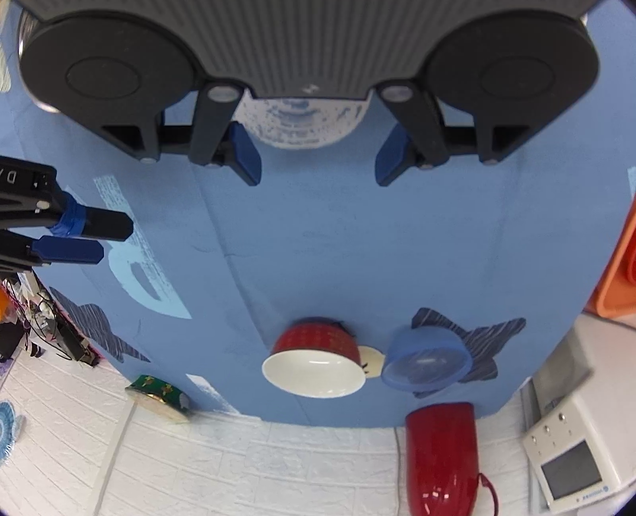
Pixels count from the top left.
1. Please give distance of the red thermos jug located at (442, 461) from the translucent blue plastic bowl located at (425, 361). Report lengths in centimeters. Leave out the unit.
24
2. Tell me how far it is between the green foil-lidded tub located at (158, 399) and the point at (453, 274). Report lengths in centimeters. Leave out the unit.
57
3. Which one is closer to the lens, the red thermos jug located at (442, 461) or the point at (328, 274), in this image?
point at (328, 274)
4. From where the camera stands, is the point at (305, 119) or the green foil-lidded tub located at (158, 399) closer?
point at (305, 119)
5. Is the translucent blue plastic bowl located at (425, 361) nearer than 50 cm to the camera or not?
yes
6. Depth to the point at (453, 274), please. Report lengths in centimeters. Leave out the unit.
24
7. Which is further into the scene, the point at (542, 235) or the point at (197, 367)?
point at (197, 367)
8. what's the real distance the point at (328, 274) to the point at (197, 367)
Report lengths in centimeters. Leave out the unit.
32
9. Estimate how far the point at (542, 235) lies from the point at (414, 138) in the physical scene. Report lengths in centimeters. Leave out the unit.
22
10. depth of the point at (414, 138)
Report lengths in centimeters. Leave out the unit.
8
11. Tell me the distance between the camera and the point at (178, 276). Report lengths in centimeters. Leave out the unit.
30
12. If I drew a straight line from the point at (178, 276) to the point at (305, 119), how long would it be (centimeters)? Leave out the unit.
22
